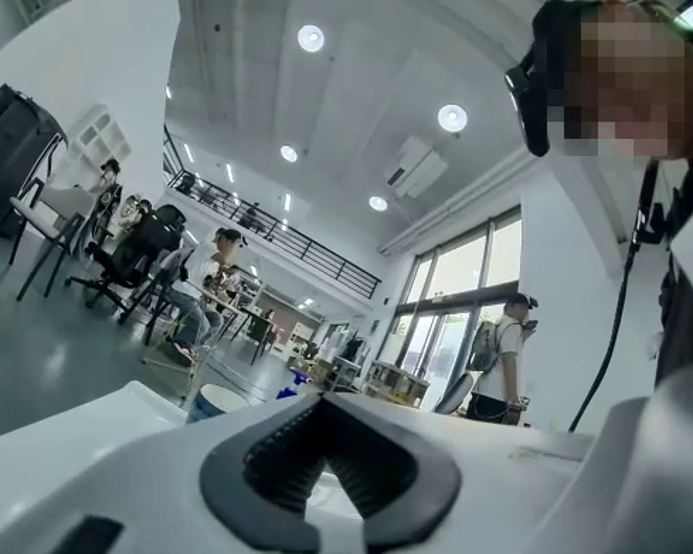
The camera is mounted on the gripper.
(1) For the surface at (332, 309) and the surface at (165, 265), which is farther from the camera?
Solution: The surface at (332, 309).
(2) As seen in the photo, which lies farther from the camera: the surface at (485, 291) or the surface at (322, 109)?
Solution: The surface at (322, 109).
(3) Estimate the camera's range to the surface at (411, 279). Roughly is fine.
Solution: About 21 feet.
